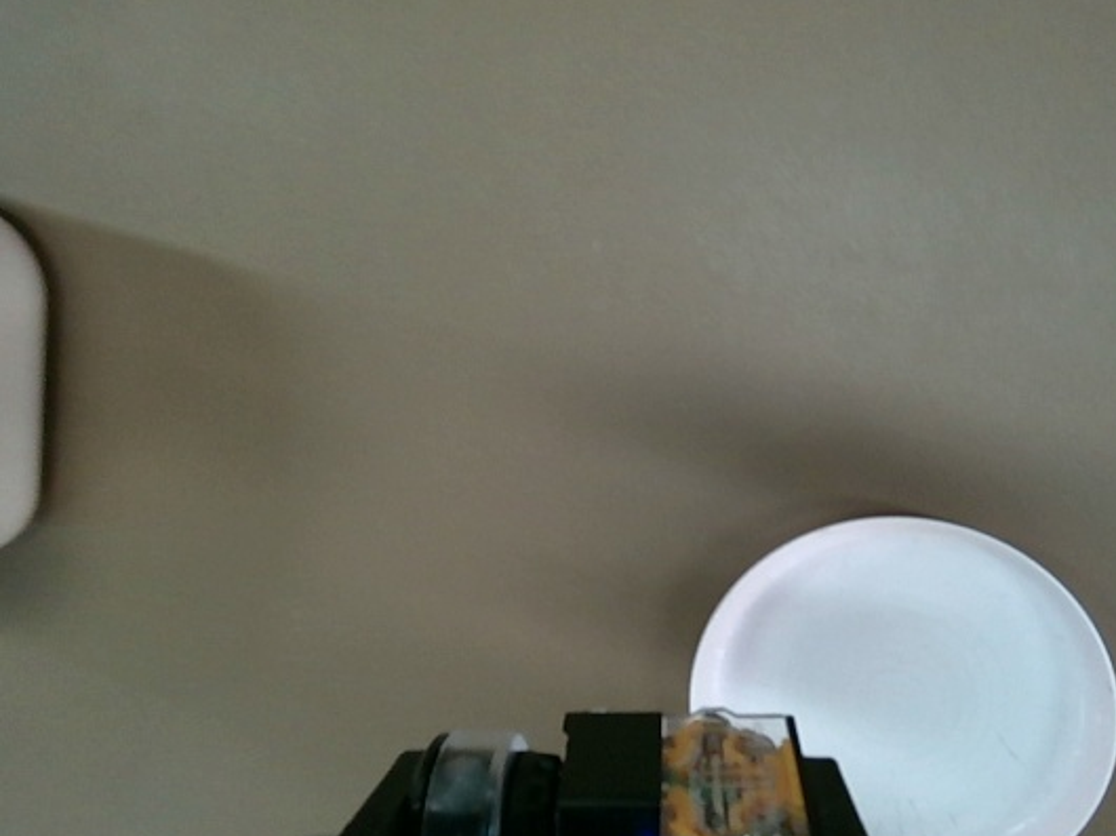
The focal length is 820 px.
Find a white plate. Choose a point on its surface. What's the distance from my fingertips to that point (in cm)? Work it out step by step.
Where the fingertips would meet: at (625, 792), depth ≈ 16.4 cm
White plate: at (933, 662), depth ≈ 37.2 cm
Forward = object depth - fingertip depth = 37.2 - 16.4 = 20.8 cm
Right of the fingertips ≈ 12.7 cm
Down from the fingertips ≈ 1.6 cm
Distance = √(forward² + right² + down²) = √(20.8² + 12.7² + 1.6²) = 24.4 cm
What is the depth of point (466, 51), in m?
0.368
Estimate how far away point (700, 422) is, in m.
0.377
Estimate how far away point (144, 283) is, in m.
0.429
